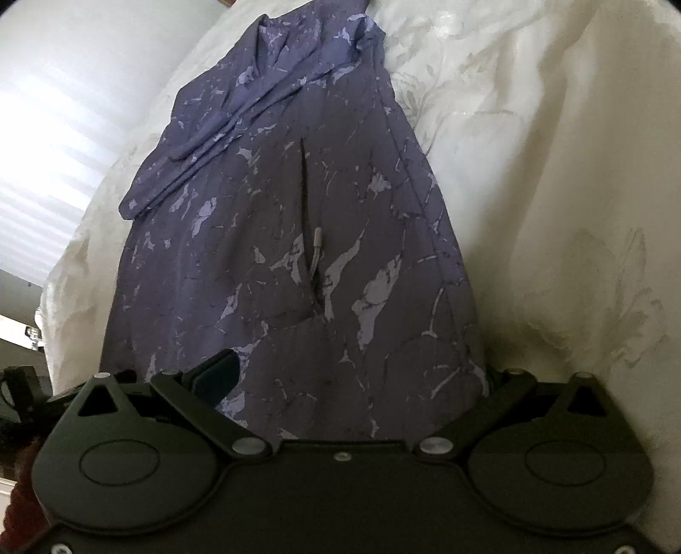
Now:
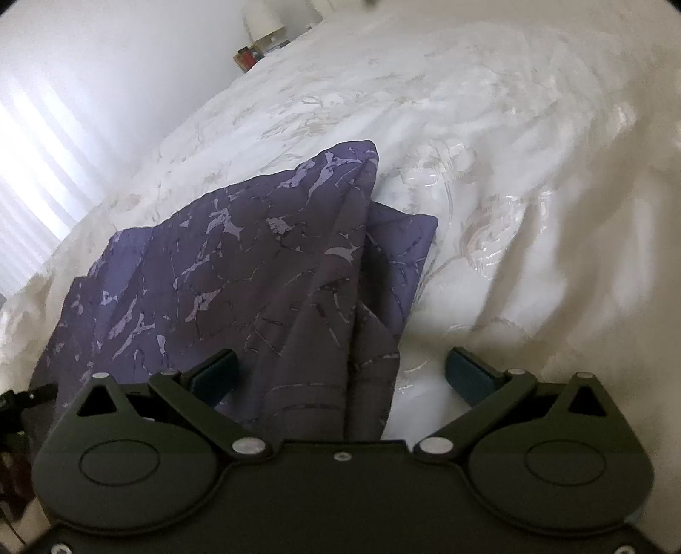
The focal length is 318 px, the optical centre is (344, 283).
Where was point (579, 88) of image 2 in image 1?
out of view
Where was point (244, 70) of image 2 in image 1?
[228, 6]
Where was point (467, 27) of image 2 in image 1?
out of view
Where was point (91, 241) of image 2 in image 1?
[118, 191]
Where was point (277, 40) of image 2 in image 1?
out of view
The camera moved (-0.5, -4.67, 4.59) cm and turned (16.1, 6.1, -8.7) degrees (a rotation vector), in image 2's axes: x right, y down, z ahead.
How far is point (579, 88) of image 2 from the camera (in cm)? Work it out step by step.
Same point in image 1: out of view, so can't triangulate
Estimated depth ≈ 20.2 cm
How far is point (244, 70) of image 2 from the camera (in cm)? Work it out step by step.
Same point in image 1: (228, 6)
Lens distortion: too large to triangulate
Estimated depth ≈ 138.5 cm
